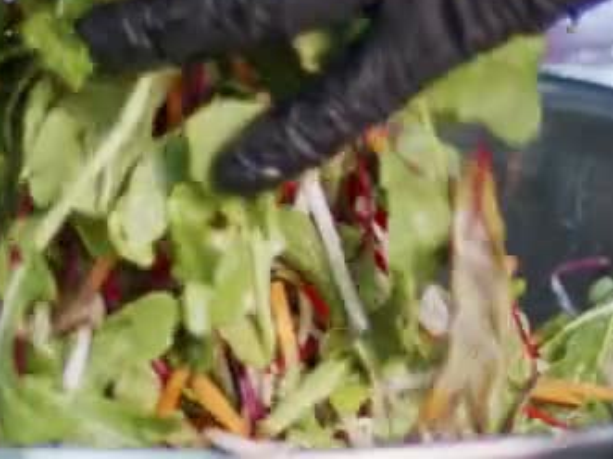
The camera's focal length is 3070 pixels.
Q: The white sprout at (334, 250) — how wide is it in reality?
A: 0.5 cm
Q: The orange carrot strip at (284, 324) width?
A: 0.6 cm
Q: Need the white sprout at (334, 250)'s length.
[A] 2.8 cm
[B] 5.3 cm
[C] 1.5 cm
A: B
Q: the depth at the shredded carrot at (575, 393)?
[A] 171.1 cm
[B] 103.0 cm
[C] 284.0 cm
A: B
